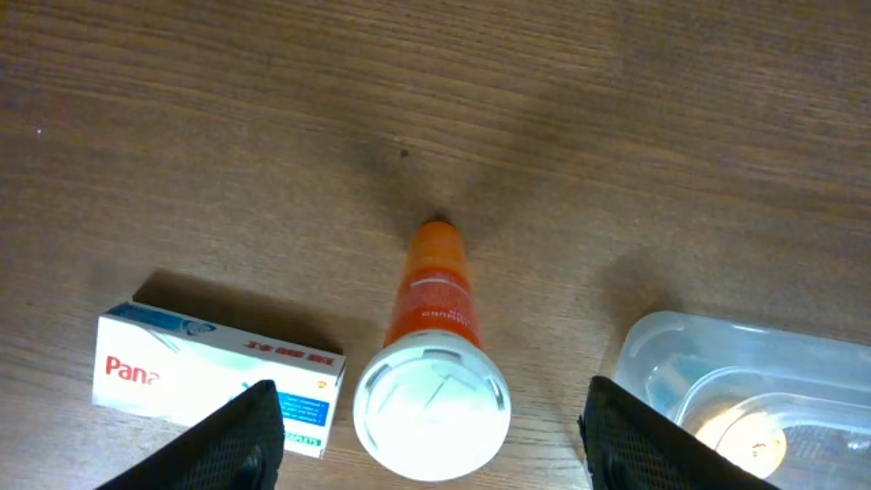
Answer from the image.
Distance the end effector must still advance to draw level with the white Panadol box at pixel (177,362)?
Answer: Roughly 9.7 centimetres.
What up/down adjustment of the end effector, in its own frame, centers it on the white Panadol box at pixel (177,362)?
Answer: For the arm to point straight at the white Panadol box at pixel (177,362), its up/down shift in the gripper's own frame is 7.4 centimetres down.
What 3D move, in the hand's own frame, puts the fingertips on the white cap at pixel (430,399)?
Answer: 0.0 centimetres left, 0.1 centimetres up and 0.0 centimetres back in the hand's frame.
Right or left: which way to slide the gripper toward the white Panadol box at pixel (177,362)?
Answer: Left, that's it.
